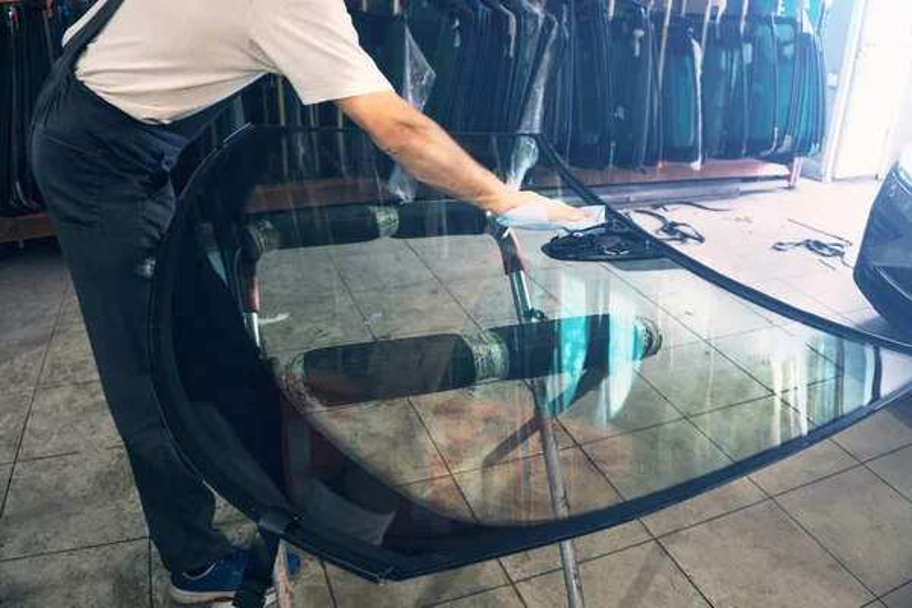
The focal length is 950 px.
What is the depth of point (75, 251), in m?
1.686
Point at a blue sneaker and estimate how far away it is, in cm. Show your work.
Pixel: (218, 579)
Endpoints: (169, 593), (297, 557)
Apparent size = √((297 - 169)² + (593 - 557)²) = 133 px
Real size ≈ 27.0 cm
Depth = focal length · real size / apparent size = 950 · 27.0 / 133 = 192.9 cm
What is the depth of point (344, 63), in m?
1.450
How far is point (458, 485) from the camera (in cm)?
115.6
